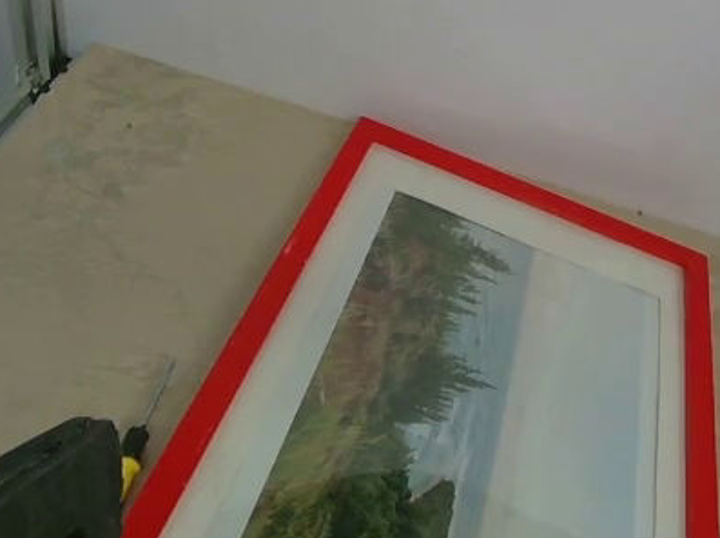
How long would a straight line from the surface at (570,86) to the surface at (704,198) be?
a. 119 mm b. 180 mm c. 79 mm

b.

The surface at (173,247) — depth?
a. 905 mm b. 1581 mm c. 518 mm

c.

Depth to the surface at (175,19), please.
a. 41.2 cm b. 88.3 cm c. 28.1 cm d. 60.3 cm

d.

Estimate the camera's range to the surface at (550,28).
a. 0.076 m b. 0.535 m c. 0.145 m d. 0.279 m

b.

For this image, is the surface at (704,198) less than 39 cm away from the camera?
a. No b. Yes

a.

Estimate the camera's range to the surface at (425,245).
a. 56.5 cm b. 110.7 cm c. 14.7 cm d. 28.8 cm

a.

